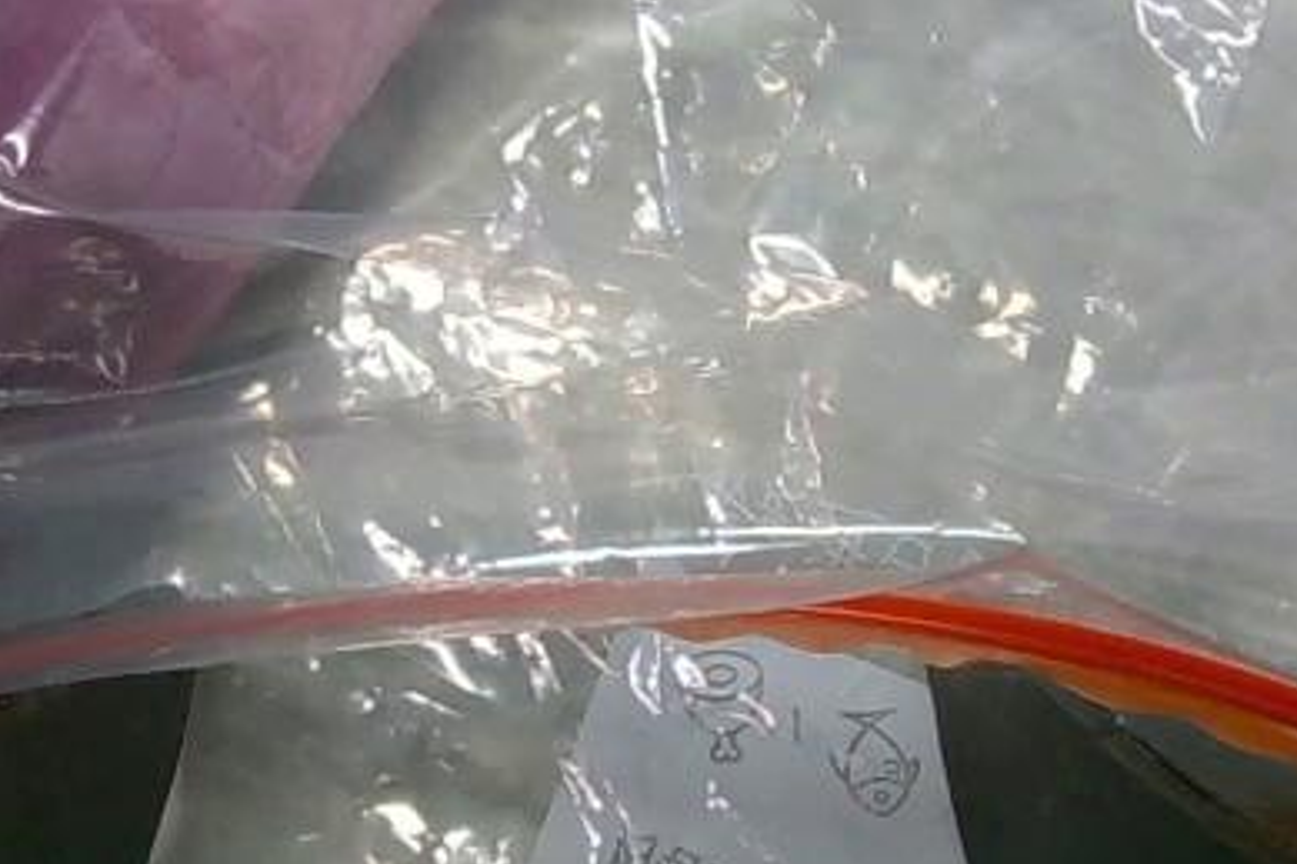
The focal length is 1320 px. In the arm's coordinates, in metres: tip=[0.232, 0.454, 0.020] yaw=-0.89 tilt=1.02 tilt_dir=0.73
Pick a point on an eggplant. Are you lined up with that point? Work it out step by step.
Eggplant: pixel (141, 75)
Spot straight below the gripper: (562, 630)
Error right in the picture ≈ -0.037 m
Error up in the picture ≈ 0.053 m
Picture right, in the arm's axes = (cos(yaw), sin(yaw)) = (cos(-0.89), sin(-0.89)) = (0.629, -0.777)
Picture up, in the arm's axes = (-sin(yaw), cos(yaw)) = (0.777, 0.629)
Move = error right * picture right + error up * picture up = -0.037 * (0.629, -0.777) + 0.053 * (0.777, 0.629) = (0.018, 0.062) m
Target = tip + move = (0.232, 0.454) + (0.018, 0.062) = (0.250, 0.516) m
Distance to move = sqrt(0.018^2 + 0.062^2) = 0.065 m
Lined up (within 0.02 m)? 0.065 >= 0.02, so no
